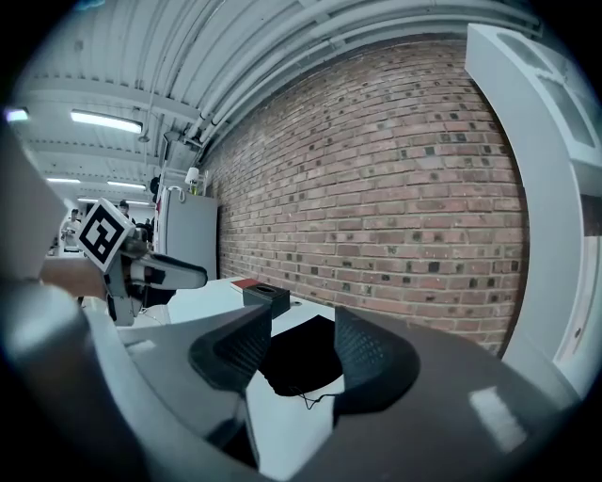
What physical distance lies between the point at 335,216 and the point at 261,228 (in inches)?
21.82

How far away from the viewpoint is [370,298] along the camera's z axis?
1.848 ft

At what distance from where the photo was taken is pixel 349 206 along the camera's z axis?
626 mm

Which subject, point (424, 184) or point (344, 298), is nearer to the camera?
point (424, 184)

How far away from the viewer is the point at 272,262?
922 mm

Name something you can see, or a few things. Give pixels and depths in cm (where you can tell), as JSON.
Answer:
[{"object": "string", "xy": [312, 402]}, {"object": "bag", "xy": [306, 353], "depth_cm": 33.8}]

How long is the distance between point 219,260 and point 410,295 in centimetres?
168.4

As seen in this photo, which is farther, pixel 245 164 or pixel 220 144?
pixel 220 144

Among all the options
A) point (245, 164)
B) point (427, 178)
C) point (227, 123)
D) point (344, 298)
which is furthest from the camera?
point (227, 123)

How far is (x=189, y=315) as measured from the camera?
468 millimetres

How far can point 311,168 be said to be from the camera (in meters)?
0.744

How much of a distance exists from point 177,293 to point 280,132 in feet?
4.238

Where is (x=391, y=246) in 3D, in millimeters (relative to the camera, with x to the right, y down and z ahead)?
(356, 30, 520)

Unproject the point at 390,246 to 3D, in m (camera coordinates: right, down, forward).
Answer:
(0.353, 0.030, 0.522)

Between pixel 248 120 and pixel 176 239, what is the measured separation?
1394 mm

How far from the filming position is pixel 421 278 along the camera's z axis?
1.463 feet

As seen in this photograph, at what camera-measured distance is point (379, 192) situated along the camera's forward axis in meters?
0.545

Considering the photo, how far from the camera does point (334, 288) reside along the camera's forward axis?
2.179 feet
